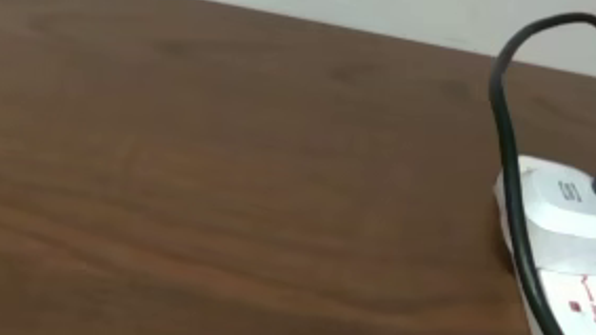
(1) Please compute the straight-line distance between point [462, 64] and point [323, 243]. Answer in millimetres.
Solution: Around 271 mm
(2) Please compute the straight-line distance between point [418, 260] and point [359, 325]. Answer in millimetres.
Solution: Around 60 mm
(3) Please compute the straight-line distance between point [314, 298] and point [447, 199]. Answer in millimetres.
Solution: Around 122 mm
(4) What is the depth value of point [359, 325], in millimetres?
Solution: Around 324 mm
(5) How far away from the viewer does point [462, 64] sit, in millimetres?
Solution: Around 571 mm
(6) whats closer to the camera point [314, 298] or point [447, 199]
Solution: Point [314, 298]
